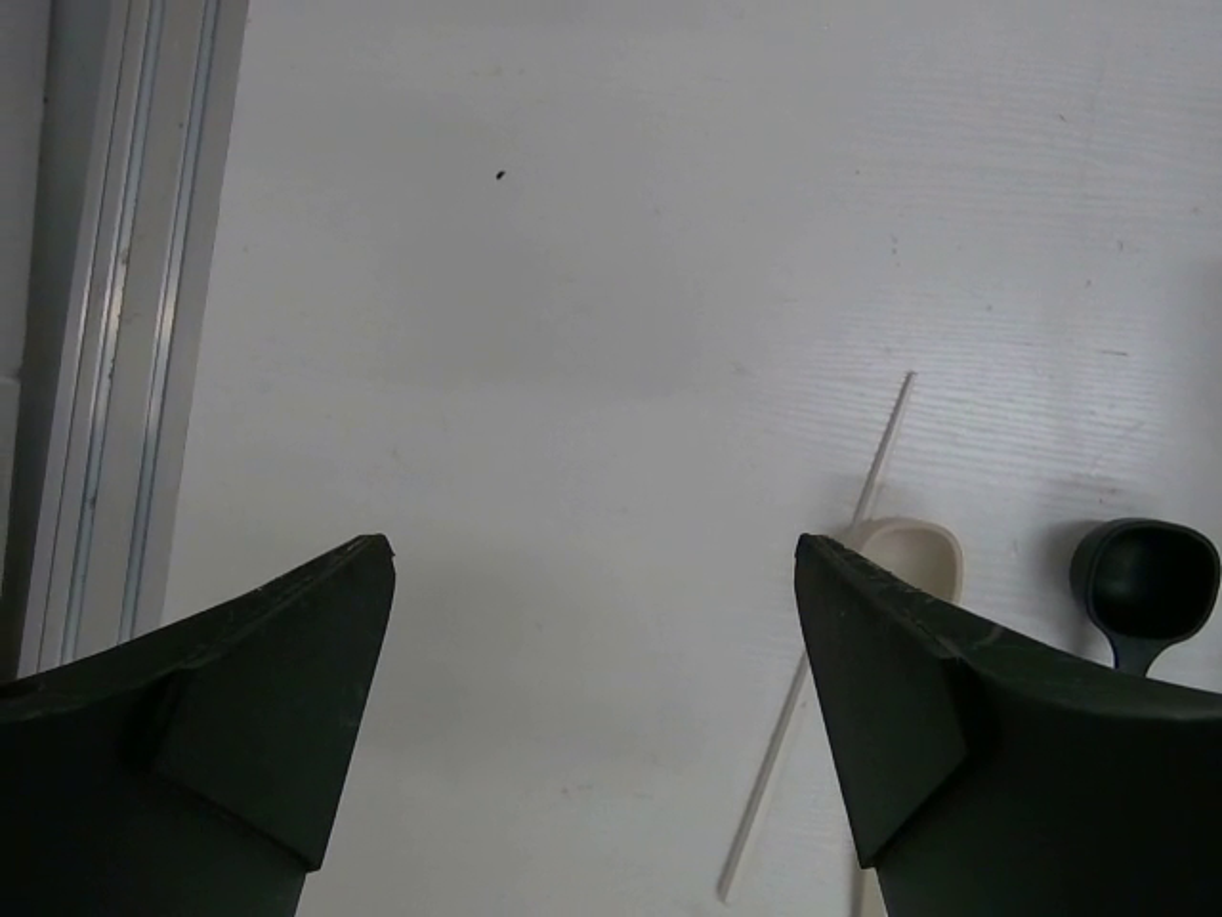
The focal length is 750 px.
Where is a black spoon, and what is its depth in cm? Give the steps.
Position in the image: (1142, 574)
Opposite edges: (1116, 520), (1183, 638)
Size in pixels = √((1183 - 1116)² + (638 - 520)²) = 136 px
True size ≈ 4.9 cm
Distance = focal length × true size / size in pixels = 750 × 4.9 / 136 = 27.0 cm
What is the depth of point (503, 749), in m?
0.322
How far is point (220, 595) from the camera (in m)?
0.340
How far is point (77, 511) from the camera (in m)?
0.369
